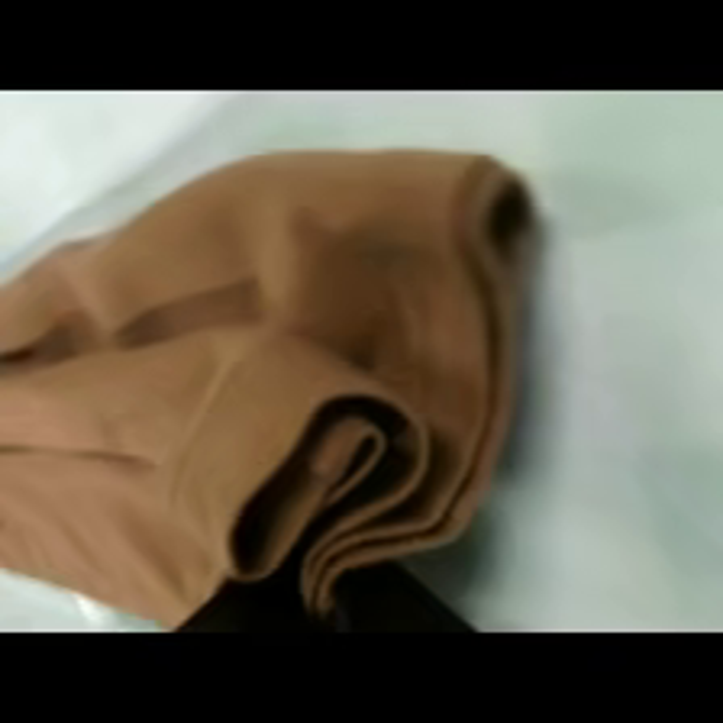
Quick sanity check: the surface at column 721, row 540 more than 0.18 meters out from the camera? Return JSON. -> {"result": false}
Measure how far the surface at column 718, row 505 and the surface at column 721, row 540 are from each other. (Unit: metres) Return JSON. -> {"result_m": 0.007}
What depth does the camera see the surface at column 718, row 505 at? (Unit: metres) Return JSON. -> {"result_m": 0.138}
